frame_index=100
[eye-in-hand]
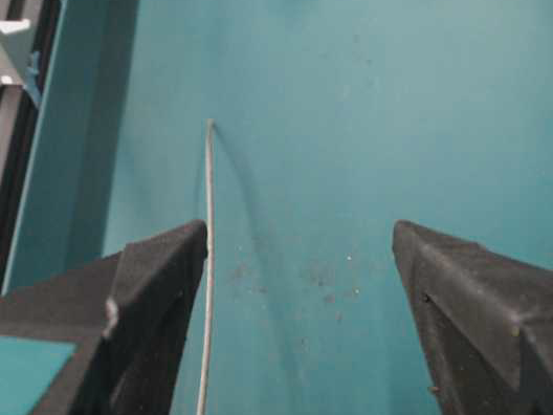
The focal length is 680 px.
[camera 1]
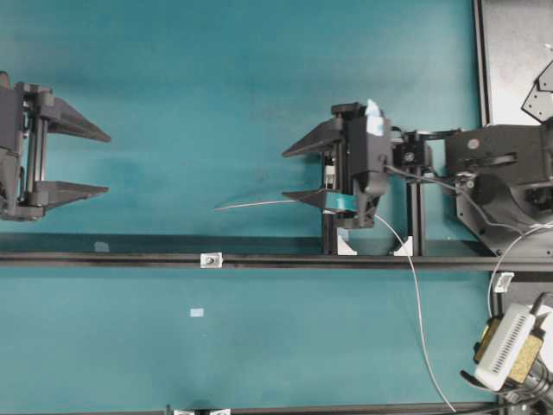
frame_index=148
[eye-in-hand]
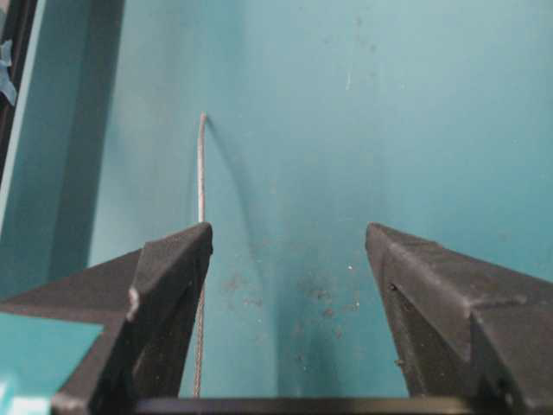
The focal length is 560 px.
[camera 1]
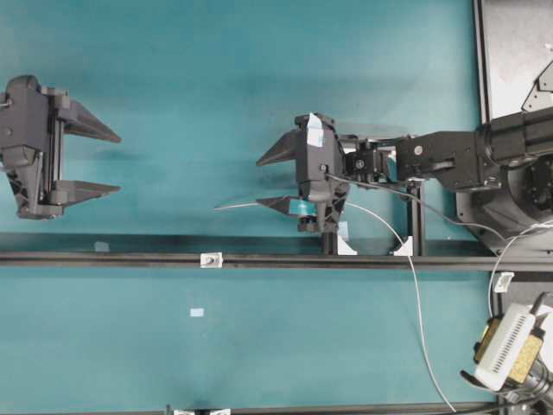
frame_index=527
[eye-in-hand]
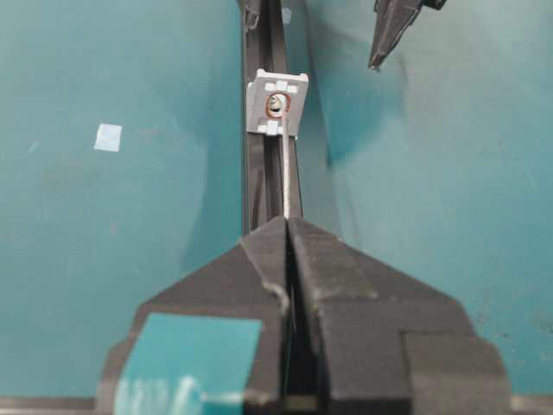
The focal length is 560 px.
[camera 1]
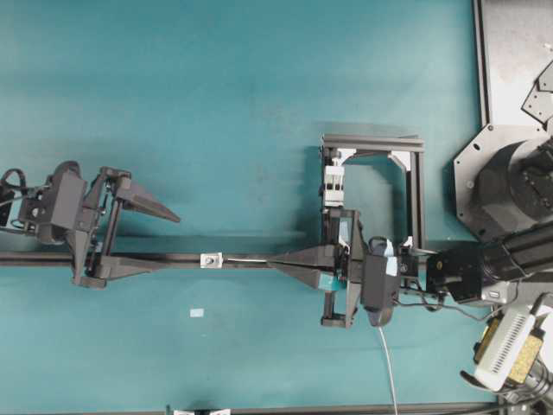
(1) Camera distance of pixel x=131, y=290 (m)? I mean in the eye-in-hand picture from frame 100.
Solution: 0.097 m
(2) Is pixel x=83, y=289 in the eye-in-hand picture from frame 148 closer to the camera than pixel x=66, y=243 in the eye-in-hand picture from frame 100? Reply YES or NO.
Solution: YES
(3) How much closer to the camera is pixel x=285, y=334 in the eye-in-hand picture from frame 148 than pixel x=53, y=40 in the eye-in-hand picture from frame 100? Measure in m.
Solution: 0.083 m
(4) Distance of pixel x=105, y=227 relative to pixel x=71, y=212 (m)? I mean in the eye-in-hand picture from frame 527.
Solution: 0.016 m
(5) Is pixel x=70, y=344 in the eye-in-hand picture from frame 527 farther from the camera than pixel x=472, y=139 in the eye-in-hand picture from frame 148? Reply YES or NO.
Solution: NO
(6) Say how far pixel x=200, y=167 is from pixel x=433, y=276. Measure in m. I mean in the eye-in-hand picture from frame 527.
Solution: 0.114 m
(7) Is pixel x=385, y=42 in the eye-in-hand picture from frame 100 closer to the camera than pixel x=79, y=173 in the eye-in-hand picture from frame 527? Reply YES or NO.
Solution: NO
